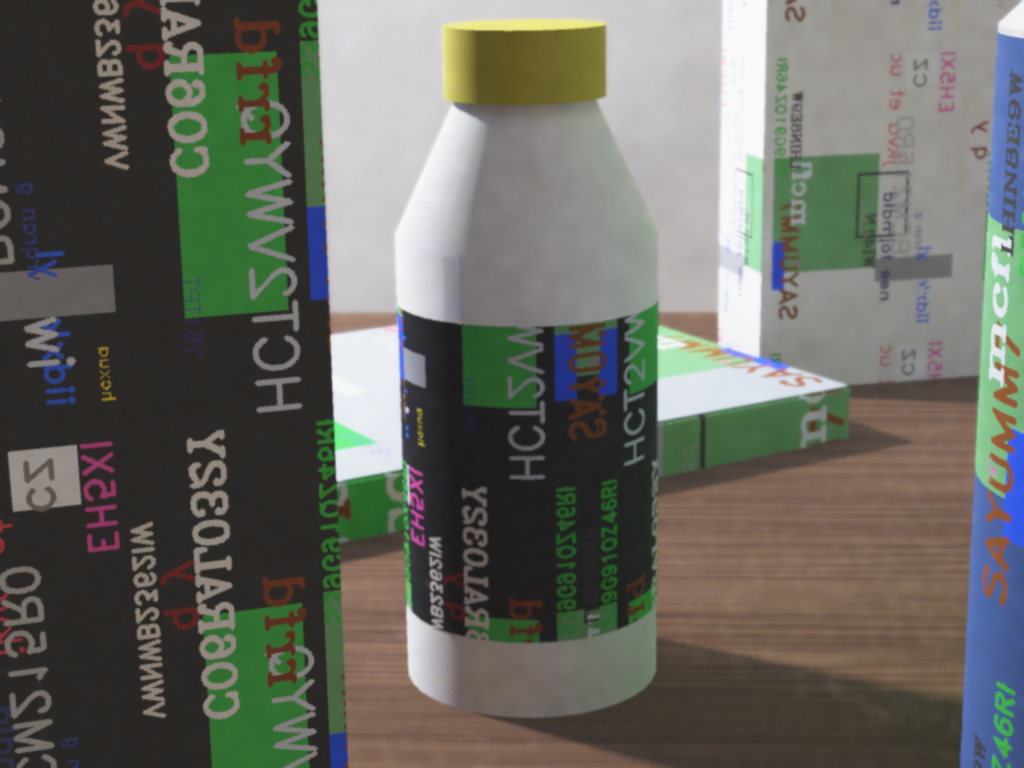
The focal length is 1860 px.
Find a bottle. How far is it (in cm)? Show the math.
Location: (528, 385)
Opposite edges: (399, 368), (657, 368)
Span in pixels = 657 − 399 = 258 px
Physical span ≈ 4.8 cm
Distance = focal length × physical span ÷ span in pixels = 1860 × 4.8 ÷ 258 = 34.6 cm
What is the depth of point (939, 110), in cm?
56.0
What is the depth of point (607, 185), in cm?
33.3
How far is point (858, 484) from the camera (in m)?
0.481
